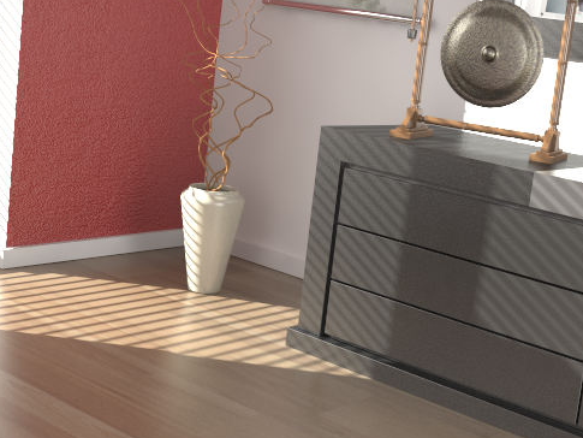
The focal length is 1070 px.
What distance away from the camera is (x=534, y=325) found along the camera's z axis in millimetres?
2415

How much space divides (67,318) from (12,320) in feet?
0.47

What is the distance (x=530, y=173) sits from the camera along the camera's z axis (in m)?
2.39

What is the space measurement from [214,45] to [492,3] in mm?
1403

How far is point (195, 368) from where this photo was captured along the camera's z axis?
268 cm

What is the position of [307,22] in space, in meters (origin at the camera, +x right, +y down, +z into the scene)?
(0.05, -0.66, 3.55)

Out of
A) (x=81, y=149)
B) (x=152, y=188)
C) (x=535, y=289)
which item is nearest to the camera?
(x=535, y=289)

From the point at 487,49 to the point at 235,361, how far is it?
1.02 m

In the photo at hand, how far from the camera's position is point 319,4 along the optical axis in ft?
11.4

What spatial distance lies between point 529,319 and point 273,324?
906 millimetres

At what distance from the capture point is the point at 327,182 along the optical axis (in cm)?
281

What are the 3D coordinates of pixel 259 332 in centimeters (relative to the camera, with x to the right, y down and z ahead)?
(-9, 32, 301)

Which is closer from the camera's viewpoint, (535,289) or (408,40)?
(535,289)

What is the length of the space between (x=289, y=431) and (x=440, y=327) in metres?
0.48

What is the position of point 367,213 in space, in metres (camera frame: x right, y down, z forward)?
(0.19, -0.01, 2.72)

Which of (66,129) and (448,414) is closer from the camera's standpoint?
(448,414)

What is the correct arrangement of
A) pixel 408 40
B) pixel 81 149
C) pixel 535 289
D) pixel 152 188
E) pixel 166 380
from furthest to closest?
pixel 152 188
pixel 81 149
pixel 408 40
pixel 166 380
pixel 535 289

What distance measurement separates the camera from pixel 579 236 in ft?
7.60

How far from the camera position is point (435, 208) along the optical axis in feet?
8.45

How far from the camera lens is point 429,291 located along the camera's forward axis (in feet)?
8.56

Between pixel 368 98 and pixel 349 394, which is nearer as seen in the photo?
pixel 349 394

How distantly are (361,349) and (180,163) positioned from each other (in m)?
1.31

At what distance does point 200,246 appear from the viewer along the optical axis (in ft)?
10.8
